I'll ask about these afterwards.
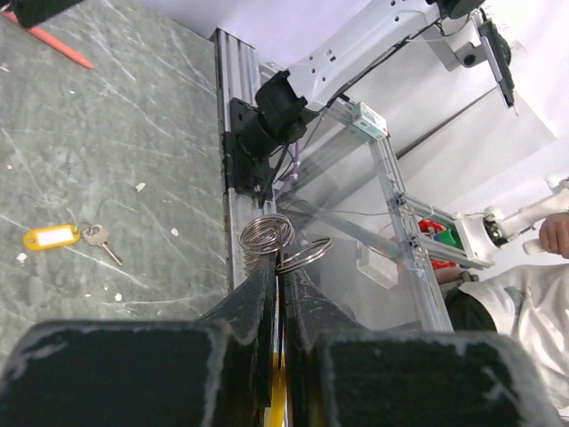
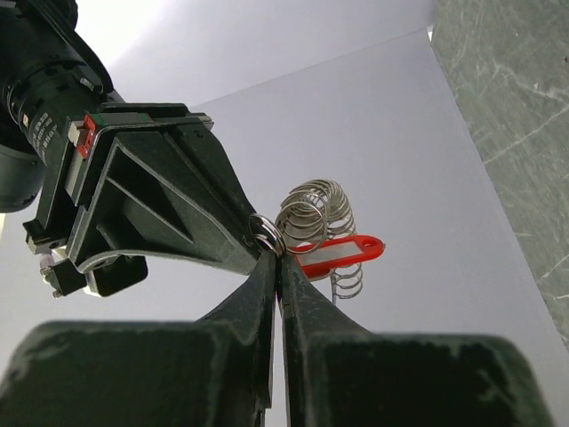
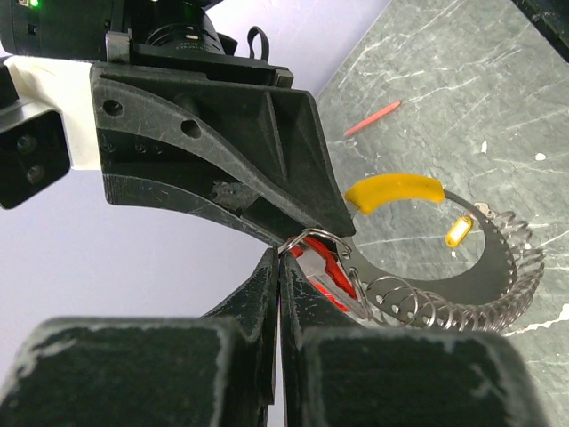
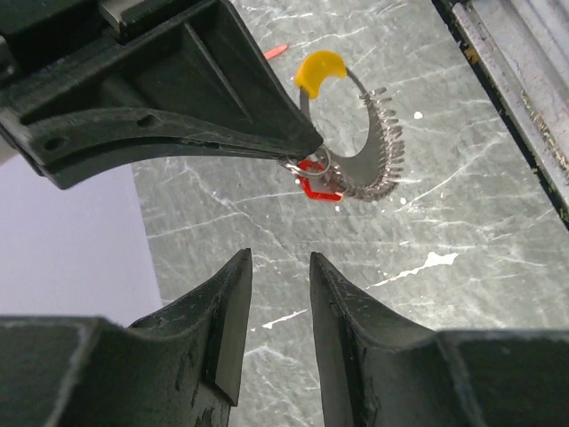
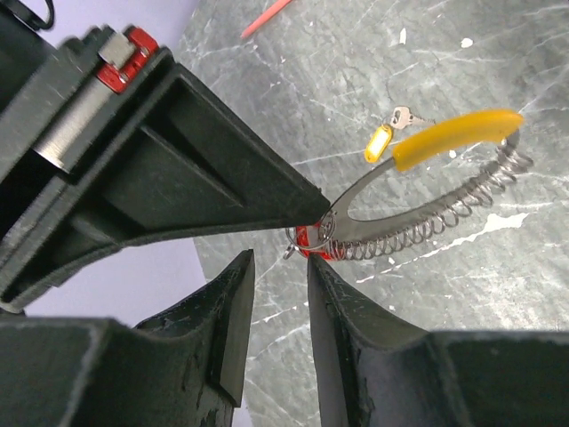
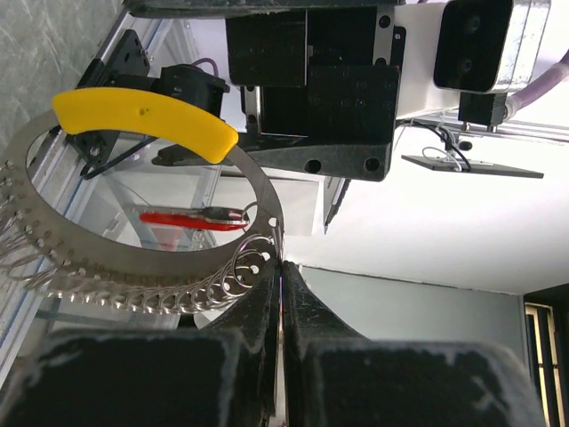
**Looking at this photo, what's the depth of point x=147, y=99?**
12.6 cm

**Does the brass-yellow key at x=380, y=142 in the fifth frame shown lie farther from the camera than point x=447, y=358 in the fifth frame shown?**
yes

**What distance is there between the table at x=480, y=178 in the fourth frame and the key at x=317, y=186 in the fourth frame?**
28.5 cm

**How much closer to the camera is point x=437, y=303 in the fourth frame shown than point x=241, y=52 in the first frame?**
31.4 cm

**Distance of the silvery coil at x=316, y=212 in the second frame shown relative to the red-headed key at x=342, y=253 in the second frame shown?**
2.4 cm

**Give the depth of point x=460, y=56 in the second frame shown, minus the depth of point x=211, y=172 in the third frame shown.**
48.2 cm

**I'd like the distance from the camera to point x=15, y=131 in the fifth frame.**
9.8 cm

